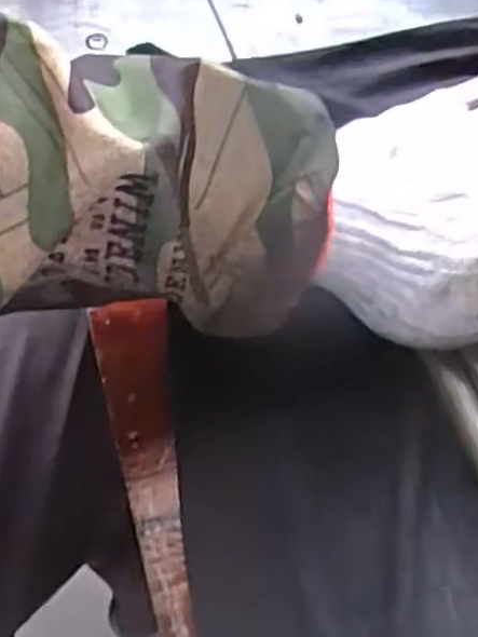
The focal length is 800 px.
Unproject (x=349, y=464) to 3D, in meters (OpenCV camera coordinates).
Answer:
(0.042, 0.054, 0.310)

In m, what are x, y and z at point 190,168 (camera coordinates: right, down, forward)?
(-0.016, -0.050, 0.263)

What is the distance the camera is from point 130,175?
23.7cm

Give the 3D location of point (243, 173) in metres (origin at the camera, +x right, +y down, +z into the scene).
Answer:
(0.002, -0.049, 0.265)

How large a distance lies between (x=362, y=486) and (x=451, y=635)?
5.7 cm

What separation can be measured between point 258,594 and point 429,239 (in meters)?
0.141

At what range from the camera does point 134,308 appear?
1.149 feet

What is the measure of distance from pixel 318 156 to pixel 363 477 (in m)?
0.125

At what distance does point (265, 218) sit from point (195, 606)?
137mm

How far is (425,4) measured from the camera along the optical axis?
0.441m

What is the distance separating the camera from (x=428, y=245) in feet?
0.969

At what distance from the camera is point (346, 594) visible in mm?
289

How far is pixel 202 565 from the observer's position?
29.9cm

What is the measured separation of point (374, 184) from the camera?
0.300 meters

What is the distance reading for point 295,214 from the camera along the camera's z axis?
260 millimetres

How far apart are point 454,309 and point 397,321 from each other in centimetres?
2.2

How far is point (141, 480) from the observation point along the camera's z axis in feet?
1.033
